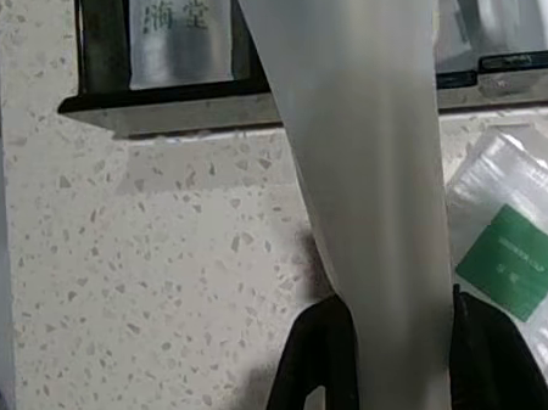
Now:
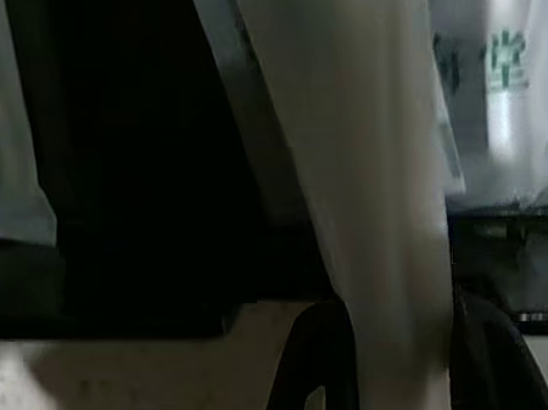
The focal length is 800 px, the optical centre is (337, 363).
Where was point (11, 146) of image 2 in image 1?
[221, 46]
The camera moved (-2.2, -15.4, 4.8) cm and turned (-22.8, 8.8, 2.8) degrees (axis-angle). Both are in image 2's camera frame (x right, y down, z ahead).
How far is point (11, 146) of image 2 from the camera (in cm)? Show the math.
Same point in image 1: (221, 46)
Lens distortion: small
Without the rotation = (221, 46) rotated by (22.8, -8.8, -2.8) degrees = (2, -437)
Shift in y = -437 - 146 = -583 px
Pixels from centre = -437 - 363 = -800 px
Depth = (focal length * move down - pixels from centre * move ahead) / shift = (800 * (-15.4) - (-800) * 4.8) / (-583) = (-12320 - (-3840)) / (-583) = -8480 / (-583) = 14.5 cm
